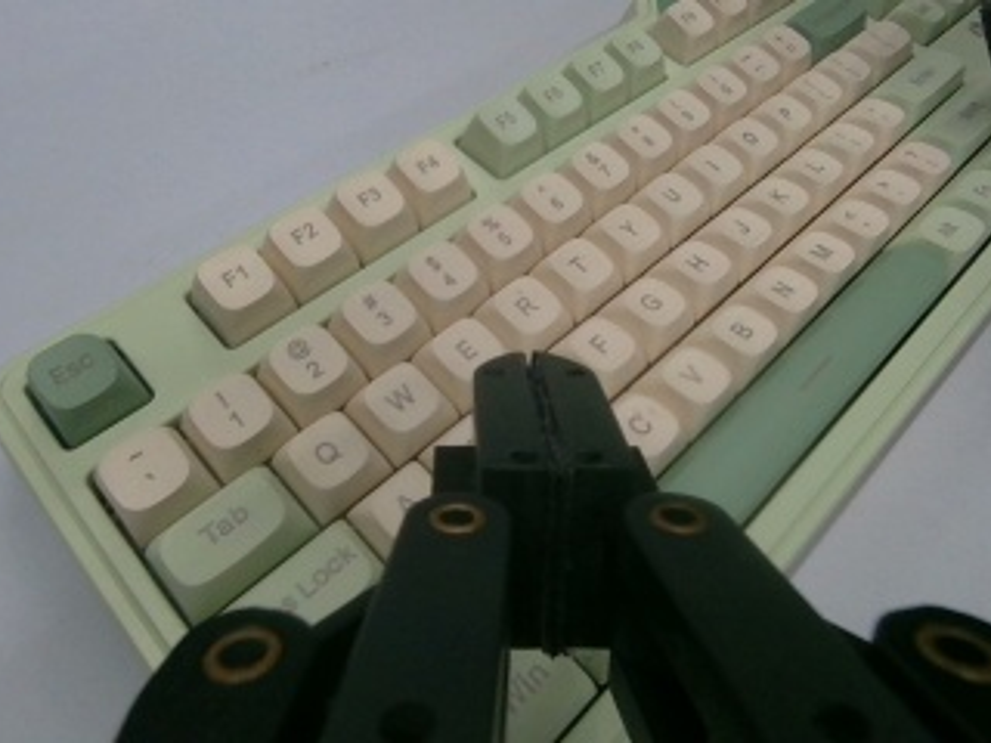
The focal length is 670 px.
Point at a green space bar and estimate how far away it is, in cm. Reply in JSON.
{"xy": [744, 456], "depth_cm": 14.0}
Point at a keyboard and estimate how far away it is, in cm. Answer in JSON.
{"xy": [744, 212], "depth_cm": 17.9}
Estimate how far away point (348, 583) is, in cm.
12.1
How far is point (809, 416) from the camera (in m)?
0.147
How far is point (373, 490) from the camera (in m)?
0.136
